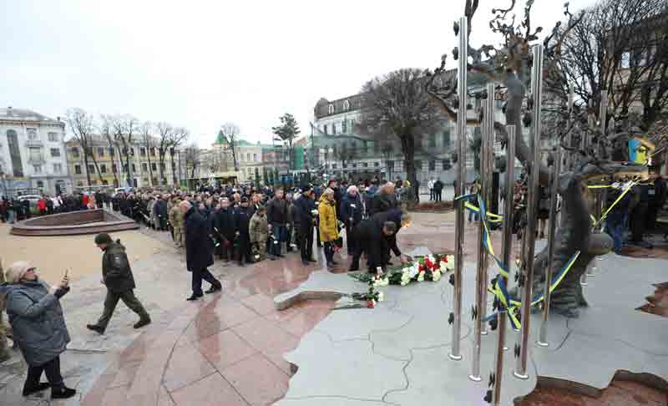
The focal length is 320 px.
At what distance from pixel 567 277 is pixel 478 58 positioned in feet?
10.8

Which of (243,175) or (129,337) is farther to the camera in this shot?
(243,175)

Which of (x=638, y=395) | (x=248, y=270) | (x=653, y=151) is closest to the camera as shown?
(x=638, y=395)

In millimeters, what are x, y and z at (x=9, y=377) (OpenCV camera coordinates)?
(-4424, 2374, 4297)

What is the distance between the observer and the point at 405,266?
20.6ft

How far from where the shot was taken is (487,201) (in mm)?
2717

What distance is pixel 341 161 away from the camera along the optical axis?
49.8 meters

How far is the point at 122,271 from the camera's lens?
5.04 metres

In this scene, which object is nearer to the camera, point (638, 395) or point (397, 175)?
point (638, 395)

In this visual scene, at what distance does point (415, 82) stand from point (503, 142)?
18.9 metres

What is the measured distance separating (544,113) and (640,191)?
966 cm

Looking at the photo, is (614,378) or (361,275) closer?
(614,378)

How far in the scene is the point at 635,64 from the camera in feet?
40.4

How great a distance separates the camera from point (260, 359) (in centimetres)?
413

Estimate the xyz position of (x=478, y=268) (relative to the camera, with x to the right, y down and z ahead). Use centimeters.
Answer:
(137, 62, 300)

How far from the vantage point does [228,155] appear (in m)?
78.1

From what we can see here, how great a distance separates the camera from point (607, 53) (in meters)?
12.4

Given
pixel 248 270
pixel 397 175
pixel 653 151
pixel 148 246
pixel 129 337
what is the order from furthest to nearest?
1. pixel 397 175
2. pixel 148 246
3. pixel 248 270
4. pixel 129 337
5. pixel 653 151

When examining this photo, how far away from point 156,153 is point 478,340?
281ft

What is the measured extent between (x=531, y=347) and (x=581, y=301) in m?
1.64

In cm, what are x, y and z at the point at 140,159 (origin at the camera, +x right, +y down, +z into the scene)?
(-4425, -1004, 7212)

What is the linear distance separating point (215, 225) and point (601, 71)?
15.7 meters

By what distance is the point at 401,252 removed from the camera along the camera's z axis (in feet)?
27.6
